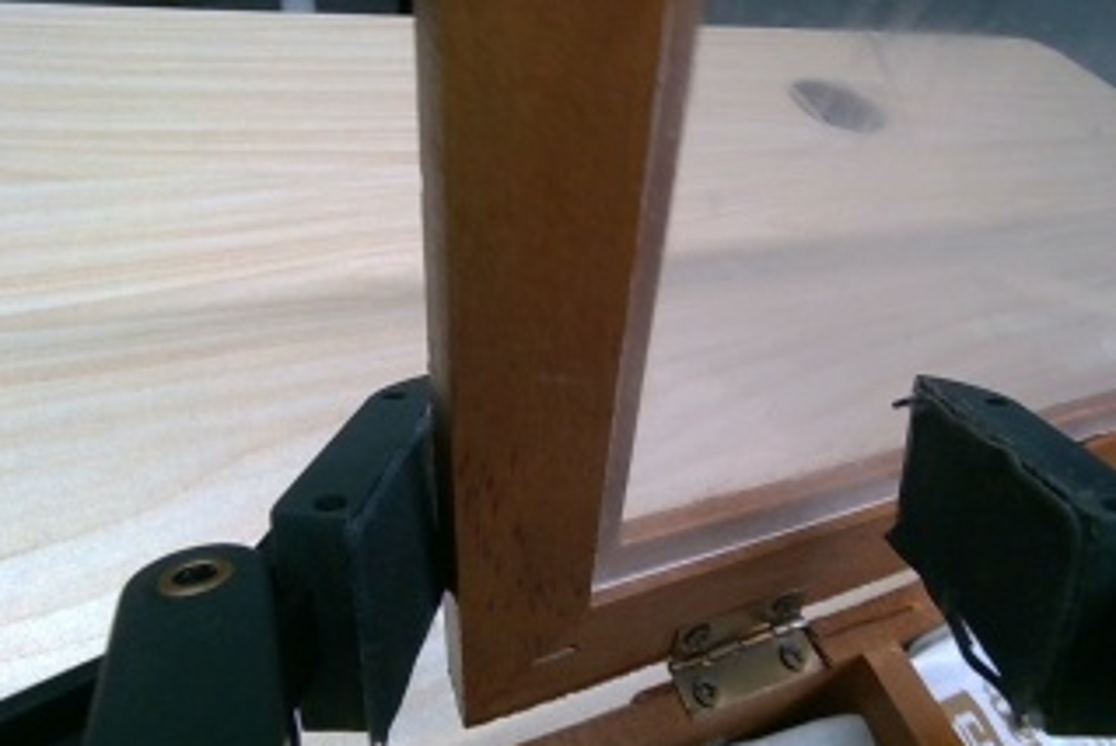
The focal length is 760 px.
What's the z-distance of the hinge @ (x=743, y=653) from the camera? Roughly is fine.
Its depth is about 12 cm.
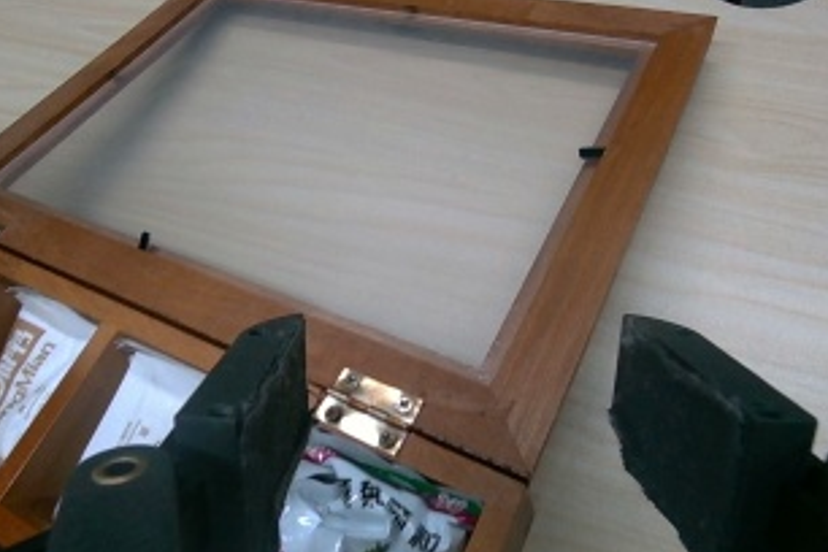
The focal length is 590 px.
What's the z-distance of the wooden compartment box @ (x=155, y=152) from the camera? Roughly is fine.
Its depth is about 28 cm.
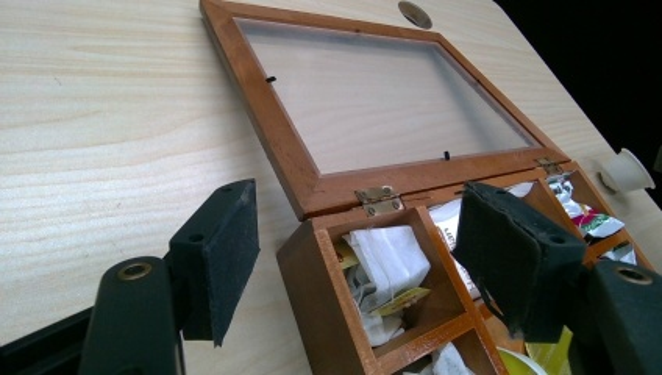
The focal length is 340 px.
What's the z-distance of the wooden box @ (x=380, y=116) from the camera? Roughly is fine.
Its depth is about 28 cm.
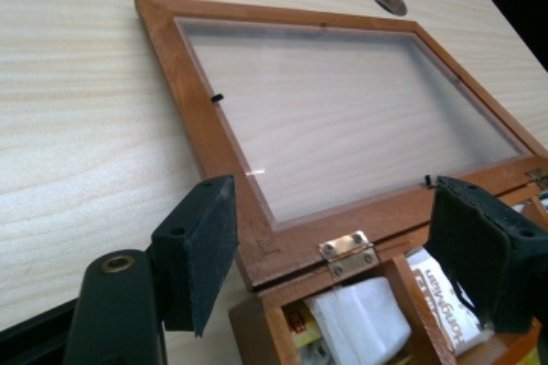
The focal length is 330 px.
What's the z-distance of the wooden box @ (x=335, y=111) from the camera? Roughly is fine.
Its depth is about 25 cm.
